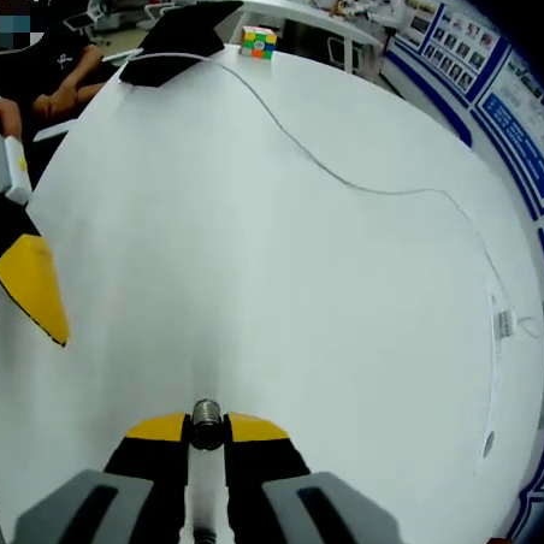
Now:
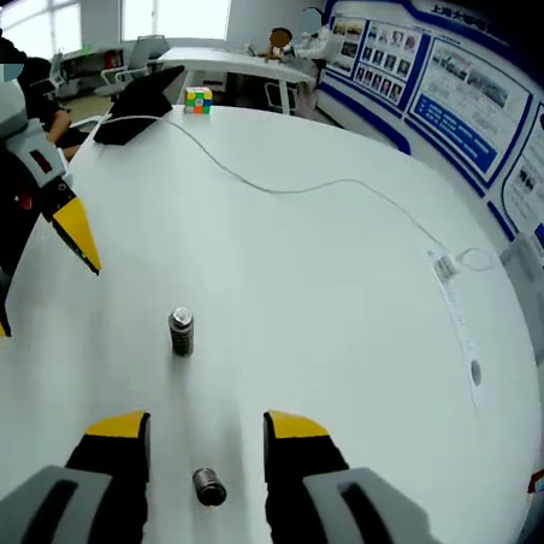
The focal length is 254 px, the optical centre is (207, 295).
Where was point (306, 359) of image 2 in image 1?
[341, 435]
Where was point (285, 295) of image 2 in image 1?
[342, 351]
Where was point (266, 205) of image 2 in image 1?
[340, 204]
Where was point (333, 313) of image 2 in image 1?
[387, 378]
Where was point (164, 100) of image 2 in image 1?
[215, 37]
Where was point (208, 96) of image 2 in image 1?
[271, 40]
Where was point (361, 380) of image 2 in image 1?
[386, 458]
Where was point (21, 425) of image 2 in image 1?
[18, 455]
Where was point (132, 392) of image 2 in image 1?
hidden
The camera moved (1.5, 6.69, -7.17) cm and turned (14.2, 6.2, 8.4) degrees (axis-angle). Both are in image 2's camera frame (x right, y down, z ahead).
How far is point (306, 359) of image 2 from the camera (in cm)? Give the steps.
Match in image 1: (341, 435)
Lens distortion: too large to triangulate
Depth ≈ 20.0 cm
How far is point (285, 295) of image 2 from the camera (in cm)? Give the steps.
Match in image 1: (342, 351)
Lens distortion: too large to triangulate
Depth ≈ 23.1 cm
